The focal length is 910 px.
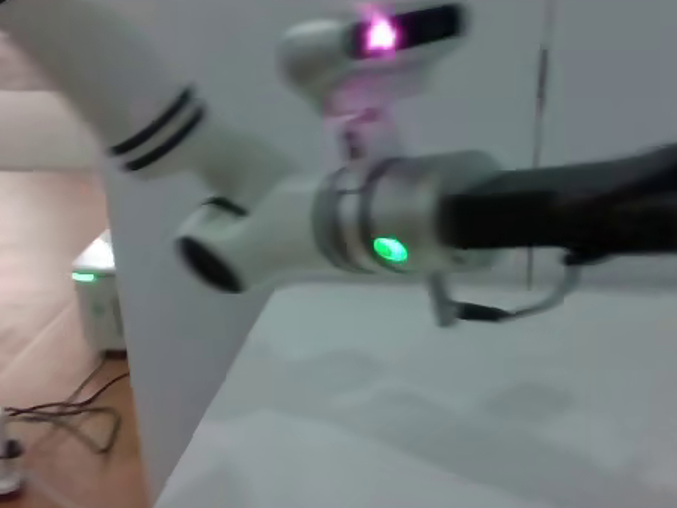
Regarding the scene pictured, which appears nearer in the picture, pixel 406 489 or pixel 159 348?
pixel 406 489

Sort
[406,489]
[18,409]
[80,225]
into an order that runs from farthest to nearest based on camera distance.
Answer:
[80,225]
[18,409]
[406,489]

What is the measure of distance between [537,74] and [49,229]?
2.636 meters

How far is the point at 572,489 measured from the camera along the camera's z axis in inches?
20.04

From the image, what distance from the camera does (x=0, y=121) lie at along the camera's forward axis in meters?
4.302

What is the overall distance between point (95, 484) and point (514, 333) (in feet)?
4.183

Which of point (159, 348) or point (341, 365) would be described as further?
point (159, 348)

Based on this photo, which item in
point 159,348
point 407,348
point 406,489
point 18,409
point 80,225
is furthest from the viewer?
point 80,225

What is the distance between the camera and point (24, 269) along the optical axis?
2793 millimetres

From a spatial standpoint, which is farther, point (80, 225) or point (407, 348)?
point (80, 225)

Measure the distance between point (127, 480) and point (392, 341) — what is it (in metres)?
1.224

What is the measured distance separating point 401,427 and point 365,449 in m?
0.035

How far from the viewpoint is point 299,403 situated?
24.03 inches

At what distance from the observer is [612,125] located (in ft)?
2.423

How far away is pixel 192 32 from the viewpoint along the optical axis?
0.760 meters

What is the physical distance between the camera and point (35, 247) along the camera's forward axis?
2959 mm

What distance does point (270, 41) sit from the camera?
752 millimetres

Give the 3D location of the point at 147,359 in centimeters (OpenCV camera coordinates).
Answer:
(-18.8, 10.4, 90.7)

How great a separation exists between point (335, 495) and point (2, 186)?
3.355 meters

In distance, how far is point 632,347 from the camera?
67.0 cm

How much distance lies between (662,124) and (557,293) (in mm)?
162

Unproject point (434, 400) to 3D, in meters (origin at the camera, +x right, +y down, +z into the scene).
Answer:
(0.065, 0.098, 0.608)

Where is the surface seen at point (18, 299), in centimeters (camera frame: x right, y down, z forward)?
(-87.9, 12.6, 257.8)
